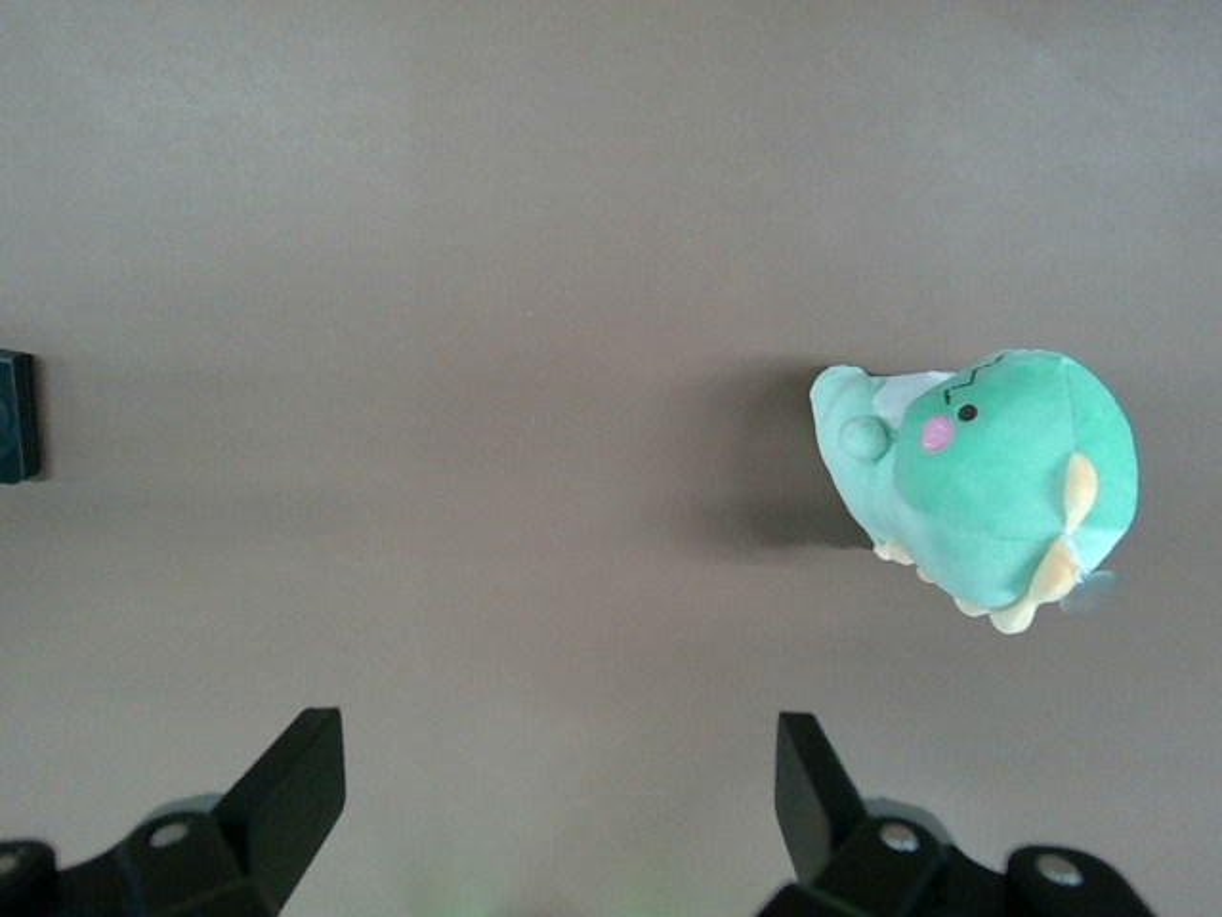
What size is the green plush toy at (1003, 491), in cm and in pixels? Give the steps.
Actual size ≈ 15.6 cm
Opposite edges: (848, 507), (1137, 479)
Size in the image = √((1137 − 848)² + (507 − 479)²) = 290 px
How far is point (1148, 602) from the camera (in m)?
0.54
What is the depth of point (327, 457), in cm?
48.1
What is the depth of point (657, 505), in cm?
50.0
